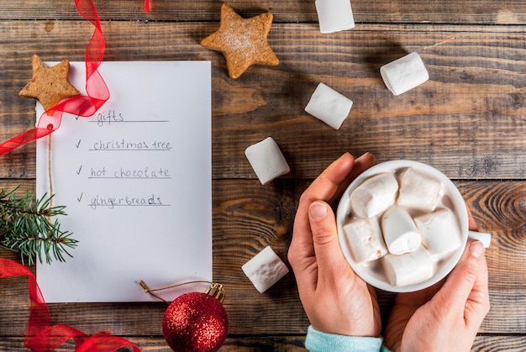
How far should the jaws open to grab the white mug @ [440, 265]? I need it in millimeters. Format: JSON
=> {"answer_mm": 101}
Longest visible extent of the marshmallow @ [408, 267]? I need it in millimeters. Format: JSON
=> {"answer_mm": 38}
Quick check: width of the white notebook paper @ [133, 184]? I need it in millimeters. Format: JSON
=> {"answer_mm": 158}
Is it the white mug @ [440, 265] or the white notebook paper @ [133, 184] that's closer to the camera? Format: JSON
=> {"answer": "white mug"}
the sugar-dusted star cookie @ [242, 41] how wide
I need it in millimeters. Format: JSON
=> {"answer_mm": 60}
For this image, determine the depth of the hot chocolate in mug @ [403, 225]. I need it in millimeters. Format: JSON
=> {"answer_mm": 544}
